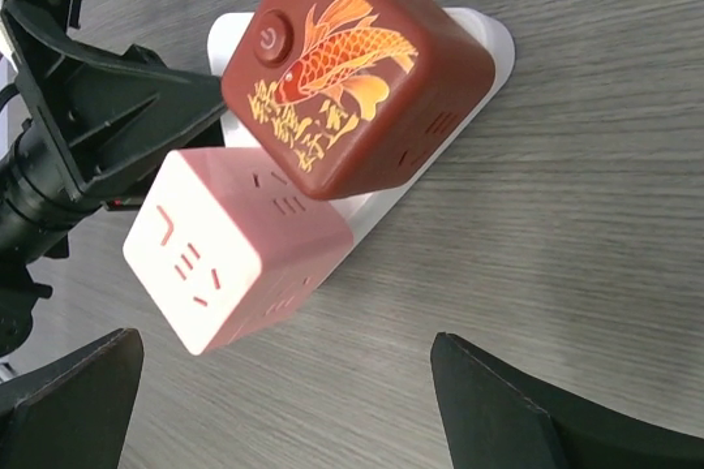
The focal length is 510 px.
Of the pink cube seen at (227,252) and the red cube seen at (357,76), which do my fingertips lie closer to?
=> The pink cube
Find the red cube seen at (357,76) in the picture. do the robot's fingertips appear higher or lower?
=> Lower
